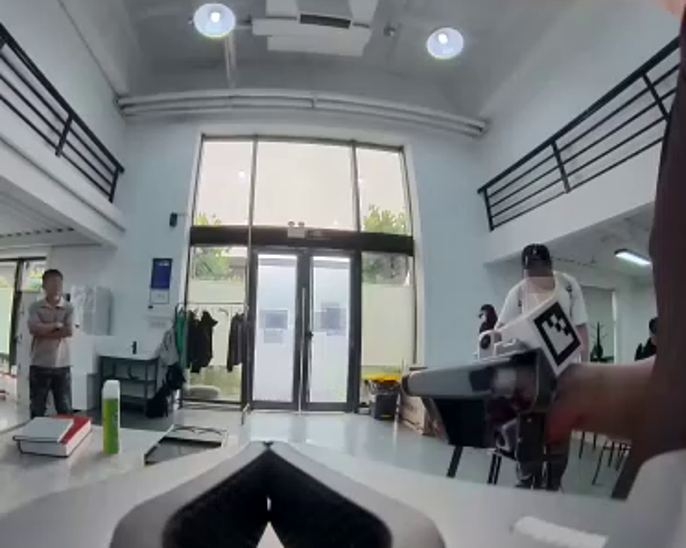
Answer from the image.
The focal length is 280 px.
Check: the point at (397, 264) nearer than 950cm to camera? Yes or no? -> Yes.
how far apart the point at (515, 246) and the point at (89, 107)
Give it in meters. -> It's about 6.351m.
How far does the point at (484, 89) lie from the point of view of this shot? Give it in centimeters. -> I'd say 445.5cm.
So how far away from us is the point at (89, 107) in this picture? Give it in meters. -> Roughly 2.528m.
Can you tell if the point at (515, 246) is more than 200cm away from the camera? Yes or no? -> Yes.
